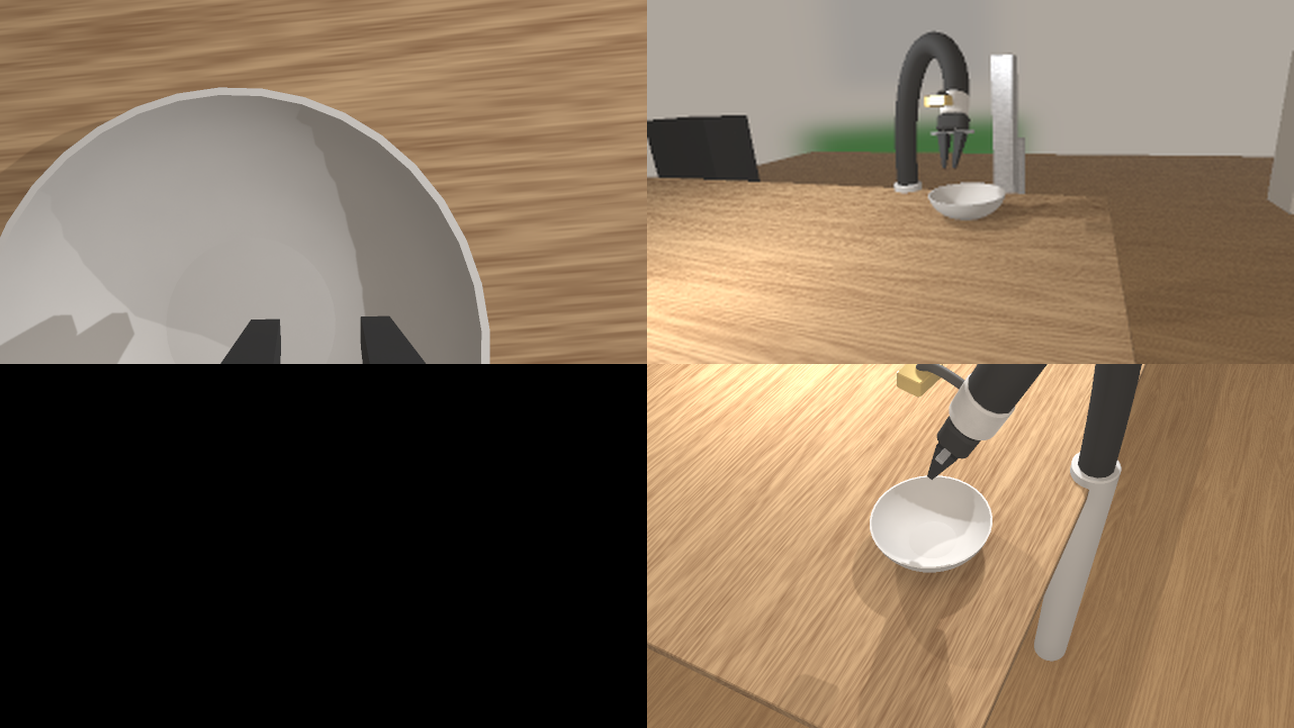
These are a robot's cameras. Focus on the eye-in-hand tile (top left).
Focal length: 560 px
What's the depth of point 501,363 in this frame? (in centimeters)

25.7 cm.

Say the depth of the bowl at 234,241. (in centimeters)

26.5 cm.

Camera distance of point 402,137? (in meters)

0.271 m.

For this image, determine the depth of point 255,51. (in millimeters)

279 mm.

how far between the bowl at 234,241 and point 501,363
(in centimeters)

13.5 cm.

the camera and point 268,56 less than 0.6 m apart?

Yes.

